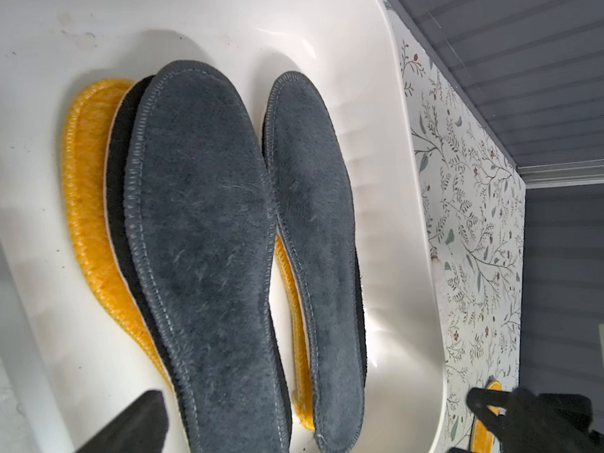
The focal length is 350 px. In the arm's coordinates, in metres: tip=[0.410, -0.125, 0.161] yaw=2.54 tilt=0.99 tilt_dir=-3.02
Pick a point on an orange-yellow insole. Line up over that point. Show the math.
Orange-yellow insole: at (96, 101)
Where the gripper would land: (165, 342)
Error right in the image ≈ -0.031 m
Error up in the image ≈ 0.109 m
Image right, in the arm's axes = (cos(yaw), sin(yaw)) = (cos(2.54), sin(2.54)) = (-0.824, 0.566)
Image up, in the arm's axes = (-sin(yaw), cos(yaw)) = (-0.566, -0.824)
Move = error right × image right + error up × image up = -0.031 × (-0.824, 0.566) + 0.109 × (-0.566, -0.824) = (-0.036, -0.107) m
New position = tip + move = (0.410, -0.125) + (-0.036, -0.107) = (0.374, -0.232) m
Distance to move = √((-0.036)² + (-0.107)²) = 0.113 m
Lined up to begin with (within 0.02 m)? 0.113 ≥ 0.02, so no
